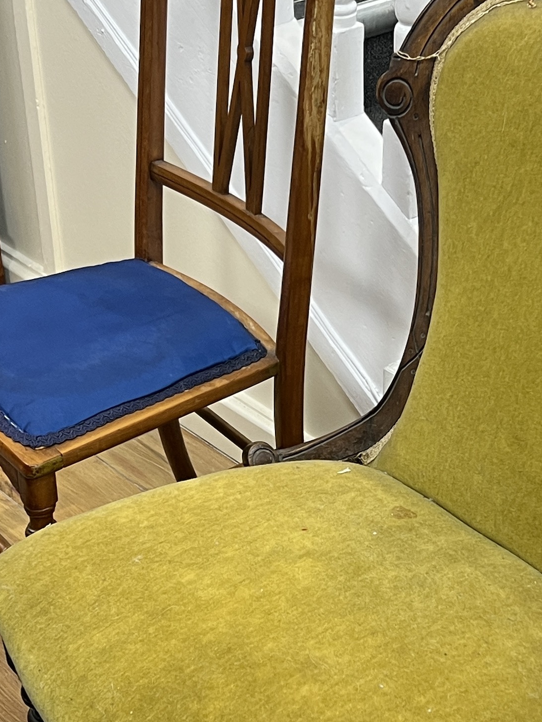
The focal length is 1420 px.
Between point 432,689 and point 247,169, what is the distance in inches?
33.7

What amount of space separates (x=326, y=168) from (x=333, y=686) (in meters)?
0.95

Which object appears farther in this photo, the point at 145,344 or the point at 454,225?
the point at 145,344

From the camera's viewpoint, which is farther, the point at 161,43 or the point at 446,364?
the point at 161,43

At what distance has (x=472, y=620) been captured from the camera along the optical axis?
1.43m

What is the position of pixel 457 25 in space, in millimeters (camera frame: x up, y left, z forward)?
(367, -205, 1578)

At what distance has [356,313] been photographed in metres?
2.13

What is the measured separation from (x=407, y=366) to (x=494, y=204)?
0.25 meters

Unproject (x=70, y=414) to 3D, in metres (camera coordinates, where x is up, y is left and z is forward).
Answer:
(-0.07, 0.25, 1.77)

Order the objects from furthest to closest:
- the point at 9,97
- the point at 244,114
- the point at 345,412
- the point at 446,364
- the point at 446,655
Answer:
1. the point at 9,97
2. the point at 345,412
3. the point at 244,114
4. the point at 446,364
5. the point at 446,655

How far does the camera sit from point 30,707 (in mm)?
1673

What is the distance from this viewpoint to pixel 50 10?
8.44 ft

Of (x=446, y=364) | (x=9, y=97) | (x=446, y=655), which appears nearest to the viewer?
(x=446, y=655)

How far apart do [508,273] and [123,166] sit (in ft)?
3.86

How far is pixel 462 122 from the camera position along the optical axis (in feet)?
5.14

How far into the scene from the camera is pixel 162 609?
1438 millimetres

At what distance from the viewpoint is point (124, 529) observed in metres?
1.57

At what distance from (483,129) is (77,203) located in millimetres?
1335

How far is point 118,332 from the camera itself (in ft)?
6.25

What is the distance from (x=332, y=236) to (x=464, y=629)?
84cm

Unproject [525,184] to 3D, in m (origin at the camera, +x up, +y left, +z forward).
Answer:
(0.19, -0.27, 1.50)

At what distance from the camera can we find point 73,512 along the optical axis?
242 cm

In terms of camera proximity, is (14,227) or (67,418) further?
(14,227)
